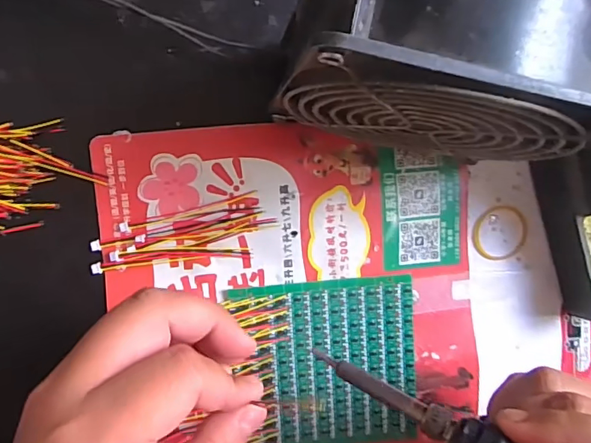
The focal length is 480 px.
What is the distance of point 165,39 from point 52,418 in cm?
18.0

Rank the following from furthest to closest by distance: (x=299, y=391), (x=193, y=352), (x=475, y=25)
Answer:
(x=299, y=391) → (x=193, y=352) → (x=475, y=25)

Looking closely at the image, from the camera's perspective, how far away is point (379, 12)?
15.0cm

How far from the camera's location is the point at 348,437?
0.268m

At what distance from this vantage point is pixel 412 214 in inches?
10.42

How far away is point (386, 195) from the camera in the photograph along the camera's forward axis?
261mm

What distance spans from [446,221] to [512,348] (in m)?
0.085

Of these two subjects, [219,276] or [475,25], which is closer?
[475,25]

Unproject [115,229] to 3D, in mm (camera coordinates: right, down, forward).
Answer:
(-94, 4, 240)

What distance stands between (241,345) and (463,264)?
0.472ft

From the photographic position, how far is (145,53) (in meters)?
0.237

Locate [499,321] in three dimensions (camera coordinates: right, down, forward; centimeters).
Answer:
(11.6, 5.7, 28.2)

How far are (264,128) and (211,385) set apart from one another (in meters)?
0.130

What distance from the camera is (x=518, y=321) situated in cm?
28.7

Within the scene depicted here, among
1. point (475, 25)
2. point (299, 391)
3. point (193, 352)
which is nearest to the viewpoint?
point (475, 25)

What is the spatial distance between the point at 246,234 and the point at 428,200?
0.331 ft

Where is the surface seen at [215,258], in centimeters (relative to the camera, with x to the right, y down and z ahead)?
(-4.3, 2.0, 25.0)

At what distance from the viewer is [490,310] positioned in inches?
11.04

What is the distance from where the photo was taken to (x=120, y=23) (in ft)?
0.762

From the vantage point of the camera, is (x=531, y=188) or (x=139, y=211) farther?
(x=531, y=188)

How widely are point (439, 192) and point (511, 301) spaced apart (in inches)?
3.11

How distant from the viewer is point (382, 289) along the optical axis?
0.263 m

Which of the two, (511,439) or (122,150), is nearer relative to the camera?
(511,439)
